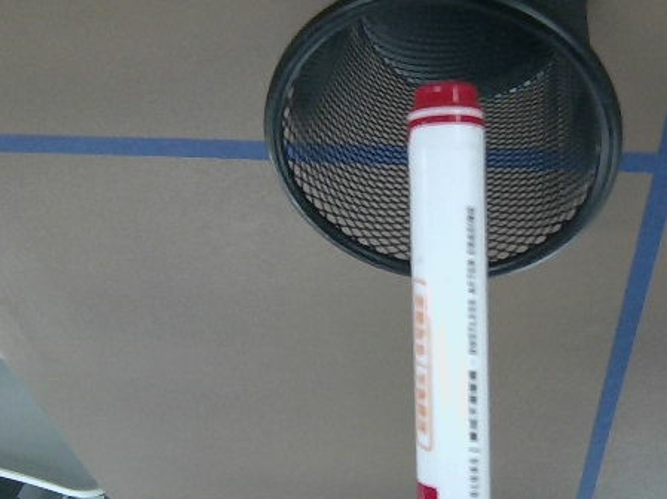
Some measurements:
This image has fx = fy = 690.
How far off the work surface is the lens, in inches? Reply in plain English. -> It's 9.8 in up.
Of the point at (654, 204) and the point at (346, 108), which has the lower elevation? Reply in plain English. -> The point at (654, 204) is lower.
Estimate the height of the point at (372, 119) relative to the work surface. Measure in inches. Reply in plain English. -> Its height is 1.8 in.
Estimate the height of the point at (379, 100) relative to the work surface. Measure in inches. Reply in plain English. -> Its height is 1.4 in.
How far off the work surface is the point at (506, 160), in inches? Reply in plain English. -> It's 2.0 in up.
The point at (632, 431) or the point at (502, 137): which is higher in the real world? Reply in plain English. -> The point at (502, 137) is higher.
